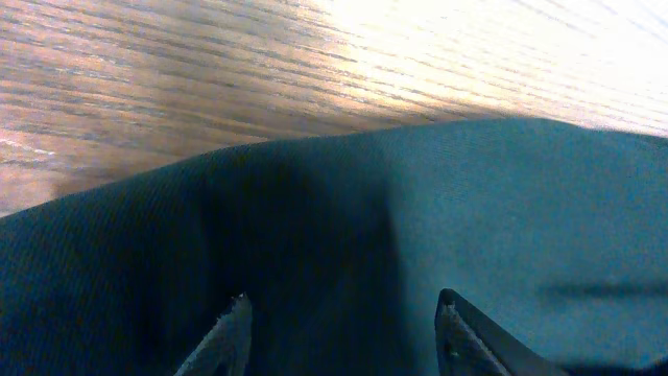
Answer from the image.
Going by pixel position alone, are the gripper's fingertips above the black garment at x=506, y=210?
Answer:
no
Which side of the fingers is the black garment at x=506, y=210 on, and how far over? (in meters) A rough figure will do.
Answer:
right by 0.08 m
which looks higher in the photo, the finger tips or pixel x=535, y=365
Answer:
the finger tips
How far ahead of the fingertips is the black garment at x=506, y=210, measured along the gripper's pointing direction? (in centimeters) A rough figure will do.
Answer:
6 cm
